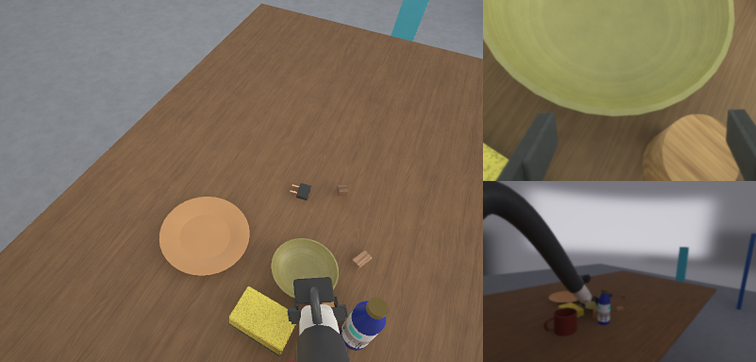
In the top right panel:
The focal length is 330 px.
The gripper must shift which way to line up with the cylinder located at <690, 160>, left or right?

right

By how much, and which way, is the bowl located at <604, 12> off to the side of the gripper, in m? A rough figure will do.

left: 0.02

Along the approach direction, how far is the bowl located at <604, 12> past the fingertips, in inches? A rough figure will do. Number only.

3

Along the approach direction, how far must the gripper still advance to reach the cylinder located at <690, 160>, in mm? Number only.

6

